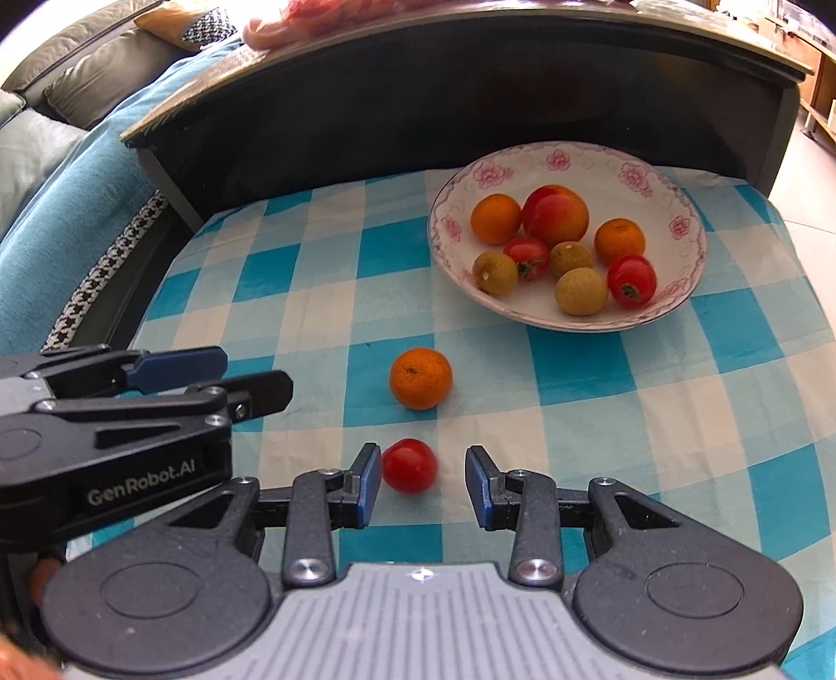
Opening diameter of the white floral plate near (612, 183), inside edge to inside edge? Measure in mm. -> 168 mm
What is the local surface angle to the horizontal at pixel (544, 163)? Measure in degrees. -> 46 degrees
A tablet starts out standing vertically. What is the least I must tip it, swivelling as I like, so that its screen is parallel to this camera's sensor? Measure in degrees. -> 55 degrees
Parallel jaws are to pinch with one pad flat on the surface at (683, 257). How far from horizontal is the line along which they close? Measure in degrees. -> 39 degrees
